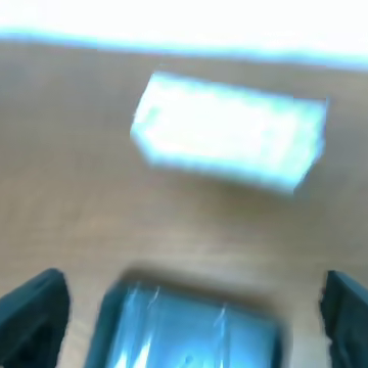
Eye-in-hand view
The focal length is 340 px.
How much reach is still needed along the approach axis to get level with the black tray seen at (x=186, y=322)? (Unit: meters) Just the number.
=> 0.143
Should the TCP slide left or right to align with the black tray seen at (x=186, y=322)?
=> left
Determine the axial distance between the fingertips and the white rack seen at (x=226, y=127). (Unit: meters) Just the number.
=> 0.232
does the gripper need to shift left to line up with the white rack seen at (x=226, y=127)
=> no
